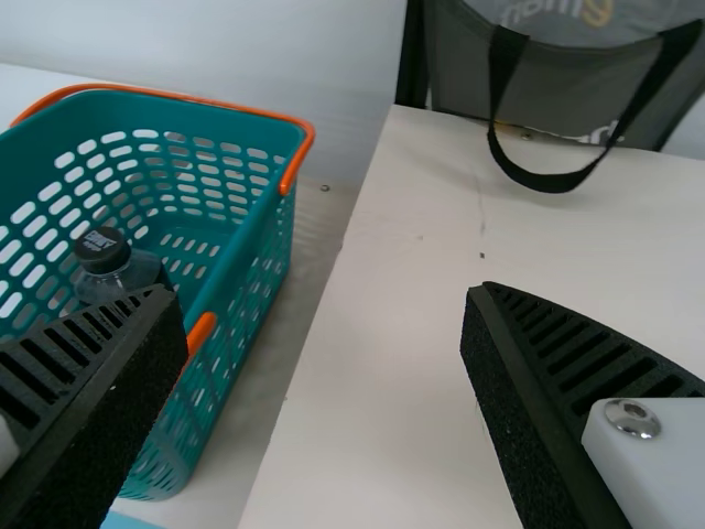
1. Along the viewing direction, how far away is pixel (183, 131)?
Approximately 48.8 centimetres.
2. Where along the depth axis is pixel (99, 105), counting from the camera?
Approximately 45.4 centimetres.
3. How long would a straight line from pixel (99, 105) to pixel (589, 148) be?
Approximately 55.5 centimetres.
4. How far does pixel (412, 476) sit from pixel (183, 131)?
Approximately 42.4 centimetres.
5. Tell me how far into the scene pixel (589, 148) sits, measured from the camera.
Approximately 50.6 centimetres.
